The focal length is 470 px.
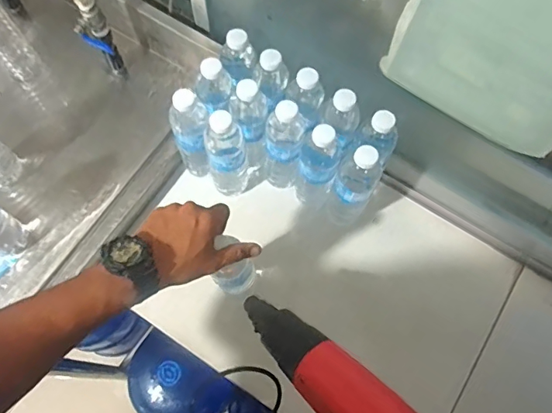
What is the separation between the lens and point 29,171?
79.7cm

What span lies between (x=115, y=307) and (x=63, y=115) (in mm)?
518

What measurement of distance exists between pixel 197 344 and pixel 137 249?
0.966ft

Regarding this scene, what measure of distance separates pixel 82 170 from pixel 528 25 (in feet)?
2.22

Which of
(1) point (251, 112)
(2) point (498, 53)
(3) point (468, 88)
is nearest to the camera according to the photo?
(2) point (498, 53)

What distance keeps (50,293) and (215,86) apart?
1.269 feet

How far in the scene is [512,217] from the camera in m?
0.79

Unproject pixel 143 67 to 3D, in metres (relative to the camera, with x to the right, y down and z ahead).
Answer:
(-0.244, -0.255, 0.876)

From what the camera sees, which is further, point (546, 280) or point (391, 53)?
point (546, 280)

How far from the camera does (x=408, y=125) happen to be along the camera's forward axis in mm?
773

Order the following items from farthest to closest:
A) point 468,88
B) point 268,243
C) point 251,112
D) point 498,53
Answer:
point 268,243
point 251,112
point 468,88
point 498,53

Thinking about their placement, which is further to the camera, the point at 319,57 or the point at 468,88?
the point at 319,57

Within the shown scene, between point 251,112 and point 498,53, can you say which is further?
point 251,112

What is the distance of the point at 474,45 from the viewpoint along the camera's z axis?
1.775ft

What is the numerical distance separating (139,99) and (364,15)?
422mm

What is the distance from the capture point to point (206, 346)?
2.416 feet

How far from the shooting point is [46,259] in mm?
746

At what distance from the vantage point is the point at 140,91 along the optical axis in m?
0.87

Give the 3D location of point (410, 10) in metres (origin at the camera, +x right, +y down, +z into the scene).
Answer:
(0.154, -0.224, 0.550)

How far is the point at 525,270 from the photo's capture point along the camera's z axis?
806 mm

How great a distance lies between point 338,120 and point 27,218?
53.1 cm

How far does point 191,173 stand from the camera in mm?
841

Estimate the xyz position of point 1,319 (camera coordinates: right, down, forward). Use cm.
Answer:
(-25.0, 10.3, 42.7)
